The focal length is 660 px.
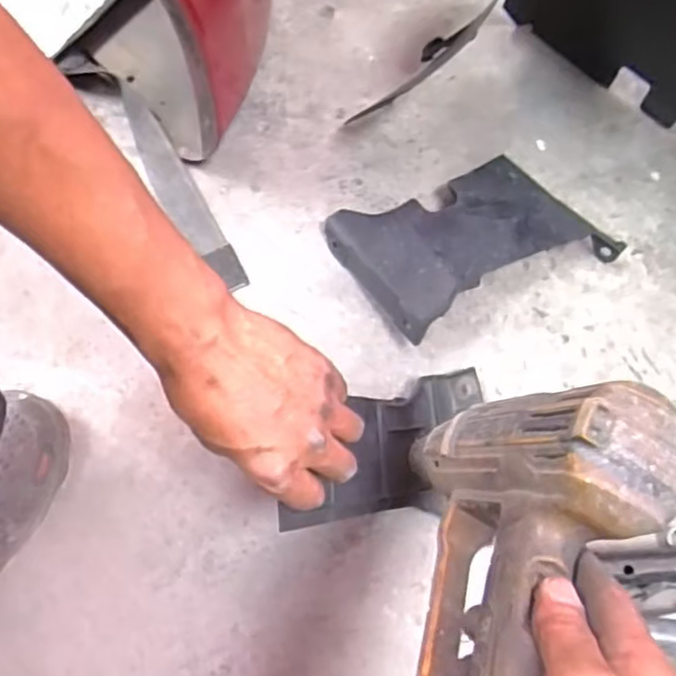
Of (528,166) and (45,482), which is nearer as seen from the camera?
(45,482)

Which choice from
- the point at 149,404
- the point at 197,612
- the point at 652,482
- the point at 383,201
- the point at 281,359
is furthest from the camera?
the point at 383,201

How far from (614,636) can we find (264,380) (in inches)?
8.00

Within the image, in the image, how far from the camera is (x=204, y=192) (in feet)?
2.09

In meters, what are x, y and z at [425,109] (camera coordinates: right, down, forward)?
(0.089, -0.231, 0.664)

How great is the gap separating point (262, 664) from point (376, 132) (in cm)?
49.3

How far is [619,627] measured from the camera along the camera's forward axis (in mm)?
276

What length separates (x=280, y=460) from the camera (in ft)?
1.16

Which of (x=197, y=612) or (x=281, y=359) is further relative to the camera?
(x=197, y=612)

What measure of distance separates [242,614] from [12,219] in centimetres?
35.6

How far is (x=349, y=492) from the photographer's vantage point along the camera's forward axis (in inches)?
18.51

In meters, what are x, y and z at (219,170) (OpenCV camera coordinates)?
(-0.116, -0.164, 0.644)

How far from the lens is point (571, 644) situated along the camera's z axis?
10.26 inches

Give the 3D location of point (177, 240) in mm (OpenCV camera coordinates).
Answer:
(-81, -49, 330)

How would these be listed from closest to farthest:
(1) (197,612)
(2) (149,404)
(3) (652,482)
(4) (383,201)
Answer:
(3) (652,482), (1) (197,612), (2) (149,404), (4) (383,201)

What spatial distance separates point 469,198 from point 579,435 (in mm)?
356

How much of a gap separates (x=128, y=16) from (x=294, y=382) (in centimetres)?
50.9

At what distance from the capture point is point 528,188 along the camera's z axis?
61.8 centimetres

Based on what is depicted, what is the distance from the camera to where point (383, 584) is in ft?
1.70

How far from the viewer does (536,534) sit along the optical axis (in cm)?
31.3

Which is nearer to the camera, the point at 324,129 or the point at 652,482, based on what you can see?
the point at 652,482

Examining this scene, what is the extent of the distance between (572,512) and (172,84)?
0.57 meters

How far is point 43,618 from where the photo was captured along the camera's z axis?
0.50 meters
